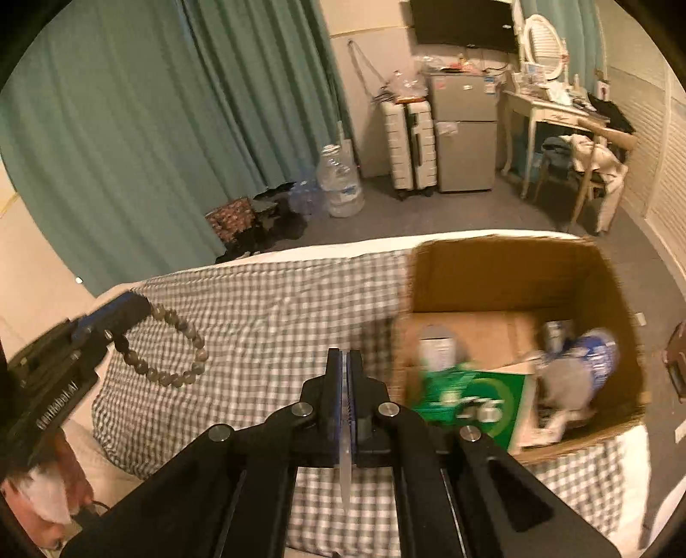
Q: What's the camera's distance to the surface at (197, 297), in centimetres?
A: 52.4 cm
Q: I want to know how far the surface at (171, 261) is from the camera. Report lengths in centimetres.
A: 111.2 cm
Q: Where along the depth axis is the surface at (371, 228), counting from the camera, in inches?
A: 58.7 in
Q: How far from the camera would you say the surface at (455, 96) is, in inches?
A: 42.4 in
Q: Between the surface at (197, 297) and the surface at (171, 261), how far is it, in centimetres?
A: 80.6 cm
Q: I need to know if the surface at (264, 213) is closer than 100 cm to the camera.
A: no
